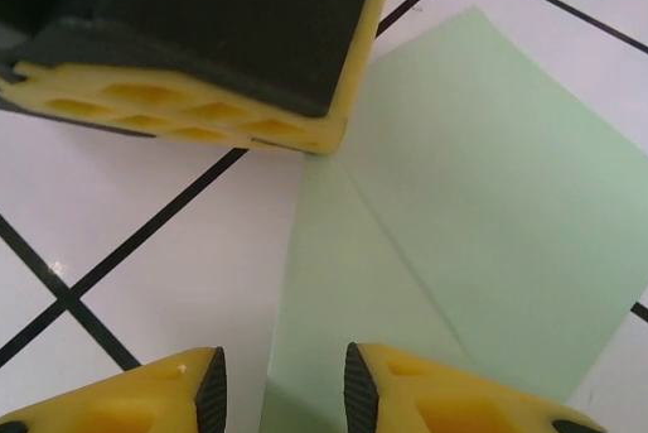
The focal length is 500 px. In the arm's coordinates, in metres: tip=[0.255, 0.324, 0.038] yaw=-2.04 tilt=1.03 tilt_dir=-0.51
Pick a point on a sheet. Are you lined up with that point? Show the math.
Sheet: at (479, 208)
Spot straight below the gripper: (281, 401)
Offset right in the picture ~ 0.059 m
Offset up in the picture ~ 0.052 m
Picture right, in the arm's axes = (cos(yaw), sin(yaw)) = (cos(-2.04), sin(-2.04)) = (-0.452, -0.892)
Picture up, in the arm's axes = (-sin(yaw), cos(yaw)) = (0.892, -0.452)
Move = offset right * picture right + offset up * picture up = 0.059 * (-0.452, -0.892) + 0.052 * (0.892, -0.452) = (0.020, -0.076) m
Target = tip + move = (0.255, 0.324) + (0.020, -0.076) = (0.275, 0.248) m
Distance to move = sqrt(0.020**2 + (-0.076)**2) = 0.079 m
Lined up (within 0.02 m)? 0.079 >= 0.02, so no
